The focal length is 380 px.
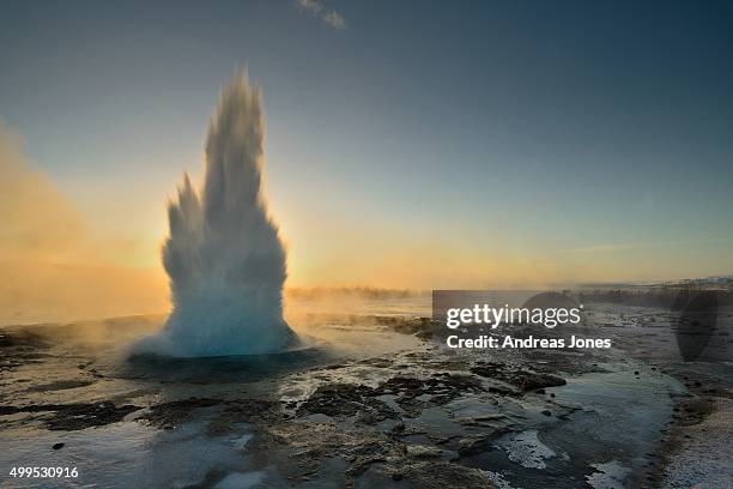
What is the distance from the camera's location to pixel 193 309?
24719 millimetres

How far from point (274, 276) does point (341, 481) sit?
19.7 m

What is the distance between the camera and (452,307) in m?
70.1

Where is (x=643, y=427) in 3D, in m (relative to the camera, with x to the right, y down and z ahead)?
(8.81, 5.80, 12.07)

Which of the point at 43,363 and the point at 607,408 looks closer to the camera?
the point at 607,408

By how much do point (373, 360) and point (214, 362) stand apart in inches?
352

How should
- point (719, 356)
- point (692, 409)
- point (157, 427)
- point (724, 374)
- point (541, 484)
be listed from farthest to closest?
point (719, 356) → point (724, 374) → point (692, 409) → point (157, 427) → point (541, 484)

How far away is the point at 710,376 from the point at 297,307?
56.1 m

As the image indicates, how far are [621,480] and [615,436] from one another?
3.12 m

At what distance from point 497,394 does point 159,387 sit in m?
14.0

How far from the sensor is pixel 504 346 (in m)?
28.9

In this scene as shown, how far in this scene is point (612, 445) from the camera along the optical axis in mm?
10648

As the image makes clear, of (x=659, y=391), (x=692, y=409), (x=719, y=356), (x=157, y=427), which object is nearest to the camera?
(x=157, y=427)

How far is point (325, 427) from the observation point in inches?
459

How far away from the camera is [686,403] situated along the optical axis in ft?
48.2

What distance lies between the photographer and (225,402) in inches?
551

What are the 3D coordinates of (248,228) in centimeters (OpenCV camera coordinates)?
(-808, -111, 2603)

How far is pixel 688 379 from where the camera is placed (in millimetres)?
18750

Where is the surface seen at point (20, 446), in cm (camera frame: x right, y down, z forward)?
(-910, 531, 1000)

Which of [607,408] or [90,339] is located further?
[90,339]

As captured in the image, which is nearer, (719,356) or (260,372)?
(260,372)

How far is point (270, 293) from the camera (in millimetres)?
26500

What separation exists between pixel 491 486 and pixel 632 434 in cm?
619
